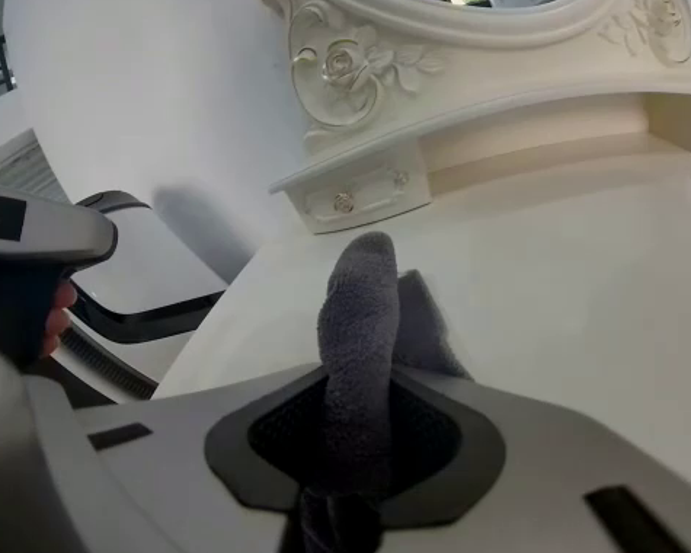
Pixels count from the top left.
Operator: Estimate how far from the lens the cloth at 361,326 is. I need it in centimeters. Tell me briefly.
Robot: The cloth at 361,326 has a depth from the camera of 9.6 centimeters.
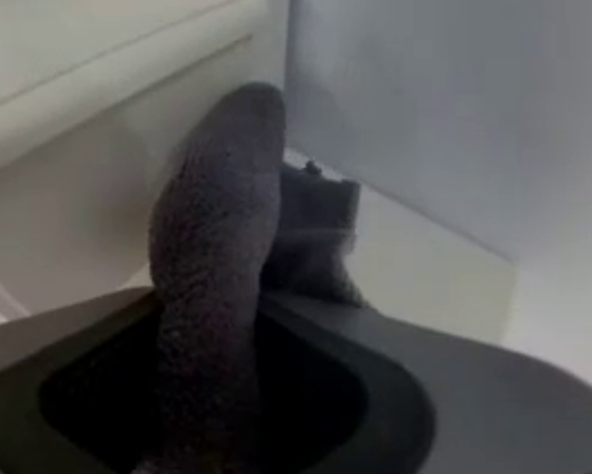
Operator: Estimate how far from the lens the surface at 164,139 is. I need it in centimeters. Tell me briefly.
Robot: The surface at 164,139 has a depth from the camera of 10.1 centimeters.
